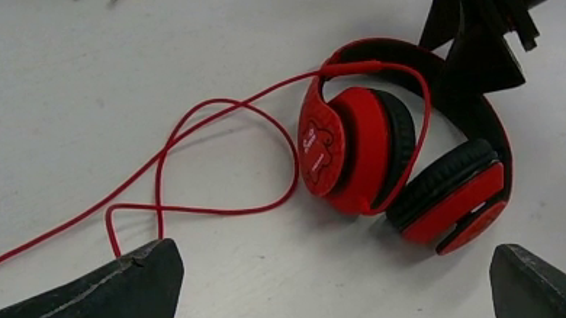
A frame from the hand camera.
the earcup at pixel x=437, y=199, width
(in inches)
1.5 in
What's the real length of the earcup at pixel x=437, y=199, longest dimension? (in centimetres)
8.4 cm
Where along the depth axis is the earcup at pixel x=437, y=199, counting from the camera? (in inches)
14.5 in
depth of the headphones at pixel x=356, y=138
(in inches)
14.2 in
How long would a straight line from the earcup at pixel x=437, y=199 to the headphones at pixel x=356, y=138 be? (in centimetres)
6.6 cm
